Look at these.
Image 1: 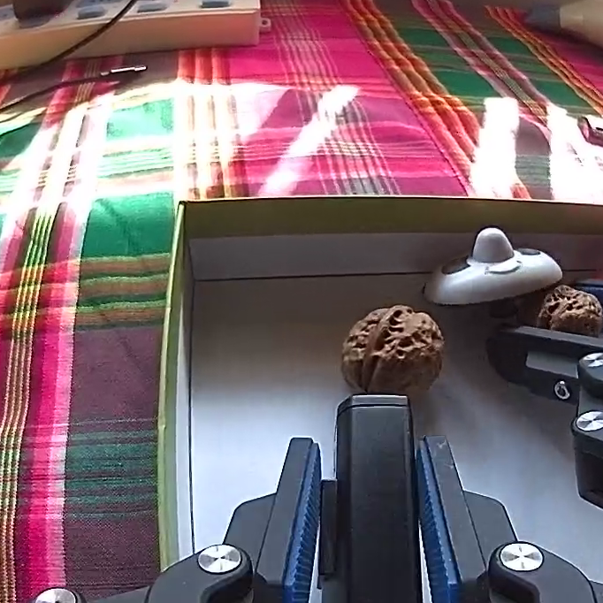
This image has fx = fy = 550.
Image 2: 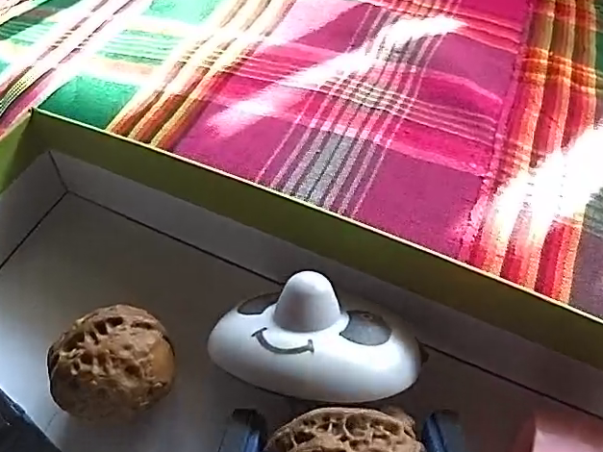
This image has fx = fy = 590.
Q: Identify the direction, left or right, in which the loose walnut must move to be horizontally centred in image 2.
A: Right.
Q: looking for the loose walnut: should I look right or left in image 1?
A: Right.
